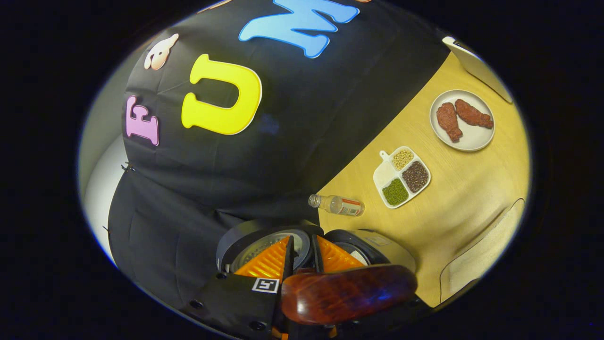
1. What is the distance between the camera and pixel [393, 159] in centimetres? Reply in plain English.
I'd say 41.7cm.
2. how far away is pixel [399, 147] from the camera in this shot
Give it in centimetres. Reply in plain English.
Around 41.1cm.
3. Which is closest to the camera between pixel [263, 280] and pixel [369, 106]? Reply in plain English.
Pixel [263, 280] is closer to the camera.
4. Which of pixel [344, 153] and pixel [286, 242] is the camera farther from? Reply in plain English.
Pixel [344, 153] is more distant.
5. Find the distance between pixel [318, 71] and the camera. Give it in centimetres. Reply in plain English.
I'd estimate 37.7cm.
